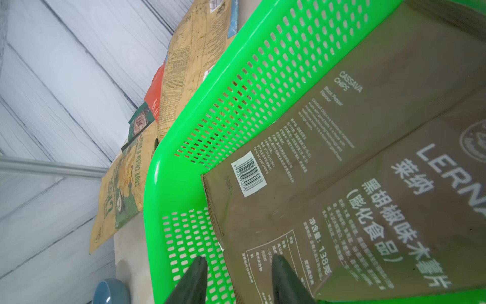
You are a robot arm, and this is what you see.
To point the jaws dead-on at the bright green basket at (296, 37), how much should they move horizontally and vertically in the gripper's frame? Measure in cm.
5.0 cm to the right, then 11.3 cm up.
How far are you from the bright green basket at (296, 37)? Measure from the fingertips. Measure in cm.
~17.5 cm.
